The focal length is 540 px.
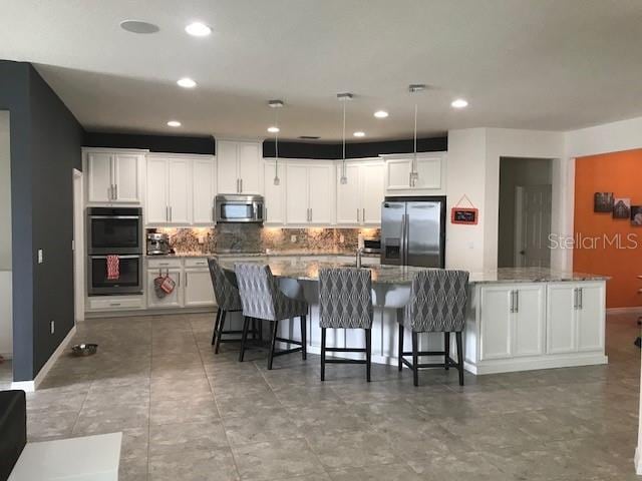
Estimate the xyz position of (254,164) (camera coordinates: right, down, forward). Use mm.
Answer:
(-1021, -1159, 8242)

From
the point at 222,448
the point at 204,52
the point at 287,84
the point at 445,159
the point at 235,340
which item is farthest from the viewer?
the point at 445,159

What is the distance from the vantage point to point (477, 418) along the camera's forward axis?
12.3 ft

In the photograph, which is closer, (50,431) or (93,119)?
(50,431)

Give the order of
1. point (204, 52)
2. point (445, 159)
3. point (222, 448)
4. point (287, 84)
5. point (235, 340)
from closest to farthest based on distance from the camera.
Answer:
point (222, 448), point (204, 52), point (287, 84), point (235, 340), point (445, 159)

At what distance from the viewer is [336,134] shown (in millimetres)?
7738

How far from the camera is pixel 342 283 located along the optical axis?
4.53 meters

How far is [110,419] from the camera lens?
3.76m

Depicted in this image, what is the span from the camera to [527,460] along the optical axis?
10.2ft

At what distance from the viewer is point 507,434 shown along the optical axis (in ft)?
11.4

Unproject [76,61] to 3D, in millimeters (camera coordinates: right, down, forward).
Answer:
(-1900, -1393, 4191)

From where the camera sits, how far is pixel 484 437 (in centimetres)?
343

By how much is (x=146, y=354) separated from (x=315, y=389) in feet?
6.89

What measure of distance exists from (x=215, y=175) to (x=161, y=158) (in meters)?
0.81

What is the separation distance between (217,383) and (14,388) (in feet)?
5.20

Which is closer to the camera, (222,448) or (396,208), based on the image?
(222,448)

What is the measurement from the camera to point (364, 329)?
4.59 metres

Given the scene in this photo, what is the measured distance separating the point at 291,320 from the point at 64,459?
3381mm

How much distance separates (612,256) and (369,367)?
536 centimetres

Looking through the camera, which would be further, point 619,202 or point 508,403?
point 619,202

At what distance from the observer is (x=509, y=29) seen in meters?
3.44

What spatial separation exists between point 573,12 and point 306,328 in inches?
141

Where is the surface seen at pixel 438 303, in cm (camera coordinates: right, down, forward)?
(97, 52, 444)
